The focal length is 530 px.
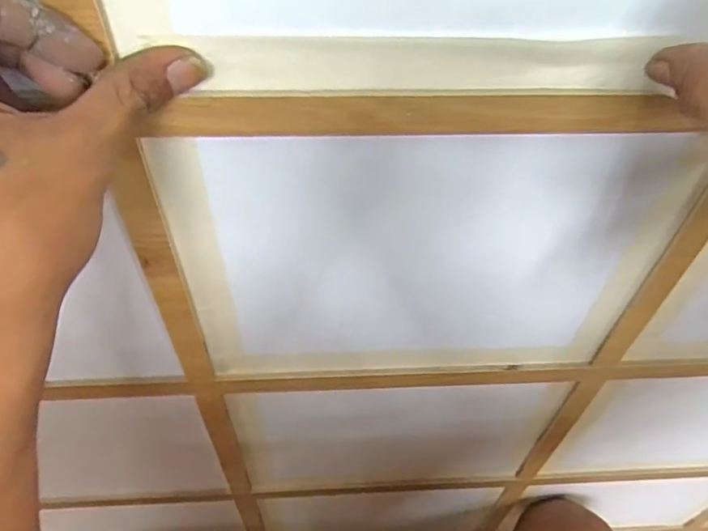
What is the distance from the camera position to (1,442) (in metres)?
0.19

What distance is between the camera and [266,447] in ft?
1.71

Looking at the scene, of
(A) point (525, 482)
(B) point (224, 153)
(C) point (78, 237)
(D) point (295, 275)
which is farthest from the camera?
(A) point (525, 482)

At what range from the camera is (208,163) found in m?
0.27

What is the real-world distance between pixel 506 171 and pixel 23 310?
0.732ft

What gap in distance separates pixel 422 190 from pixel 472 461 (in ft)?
1.29

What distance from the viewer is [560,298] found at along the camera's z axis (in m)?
0.36

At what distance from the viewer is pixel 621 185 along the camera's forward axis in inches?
11.40

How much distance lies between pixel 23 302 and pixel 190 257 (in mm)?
137

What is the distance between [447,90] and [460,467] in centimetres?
45.7

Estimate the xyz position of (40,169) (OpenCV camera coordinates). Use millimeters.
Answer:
(-107, -33, 182)

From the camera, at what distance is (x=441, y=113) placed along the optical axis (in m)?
0.25

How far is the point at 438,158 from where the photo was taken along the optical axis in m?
0.27

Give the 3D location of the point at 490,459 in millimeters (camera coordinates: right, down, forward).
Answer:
(147, 209, 575)

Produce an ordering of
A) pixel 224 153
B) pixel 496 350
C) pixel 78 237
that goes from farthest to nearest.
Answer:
pixel 496 350 > pixel 224 153 > pixel 78 237

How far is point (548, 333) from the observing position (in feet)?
1.29

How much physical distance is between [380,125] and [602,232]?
0.16m

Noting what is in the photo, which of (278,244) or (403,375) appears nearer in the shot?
(278,244)

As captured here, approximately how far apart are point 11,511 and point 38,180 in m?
0.13

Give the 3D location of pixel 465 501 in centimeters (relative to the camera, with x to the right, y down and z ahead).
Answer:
(14.6, 31.0, 70.0)

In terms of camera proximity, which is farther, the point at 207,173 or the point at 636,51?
the point at 207,173

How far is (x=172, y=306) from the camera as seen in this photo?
13.16 inches
